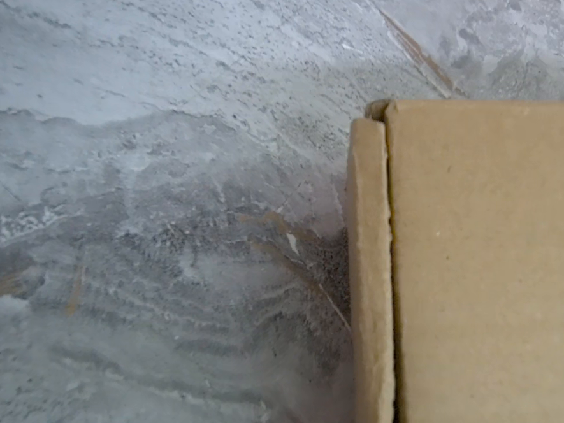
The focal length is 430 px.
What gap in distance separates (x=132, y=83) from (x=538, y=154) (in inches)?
5.05

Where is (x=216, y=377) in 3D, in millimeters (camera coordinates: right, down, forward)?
(-18, 46, 132)

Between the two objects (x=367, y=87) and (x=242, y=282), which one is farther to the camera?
(x=367, y=87)

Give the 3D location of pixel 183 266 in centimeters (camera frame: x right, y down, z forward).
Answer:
(-2.8, 1.6, 14.0)

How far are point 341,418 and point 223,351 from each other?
0.044 metres

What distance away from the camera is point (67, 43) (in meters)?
0.153

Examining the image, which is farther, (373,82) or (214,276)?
(373,82)

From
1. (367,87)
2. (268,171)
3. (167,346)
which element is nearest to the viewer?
(167,346)

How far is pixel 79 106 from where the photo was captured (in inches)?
5.82

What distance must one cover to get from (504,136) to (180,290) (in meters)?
0.106

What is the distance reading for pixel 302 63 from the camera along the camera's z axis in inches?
7.06

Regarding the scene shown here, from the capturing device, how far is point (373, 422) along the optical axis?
90 mm

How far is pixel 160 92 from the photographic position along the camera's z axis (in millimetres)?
157

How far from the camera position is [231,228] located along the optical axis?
0.487 feet

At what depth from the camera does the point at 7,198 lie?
134 millimetres

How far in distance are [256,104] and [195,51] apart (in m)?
0.026

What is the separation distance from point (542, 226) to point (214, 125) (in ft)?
0.364

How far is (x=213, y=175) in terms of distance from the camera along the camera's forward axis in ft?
0.502

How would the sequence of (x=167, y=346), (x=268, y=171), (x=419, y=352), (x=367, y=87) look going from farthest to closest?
(x=367, y=87) > (x=268, y=171) > (x=167, y=346) > (x=419, y=352)

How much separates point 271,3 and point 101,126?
82 millimetres

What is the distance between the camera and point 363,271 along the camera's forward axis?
10.4cm

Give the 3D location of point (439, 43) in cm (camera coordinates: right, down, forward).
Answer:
(8.0, -8.0, 21.1)

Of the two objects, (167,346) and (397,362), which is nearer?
(397,362)
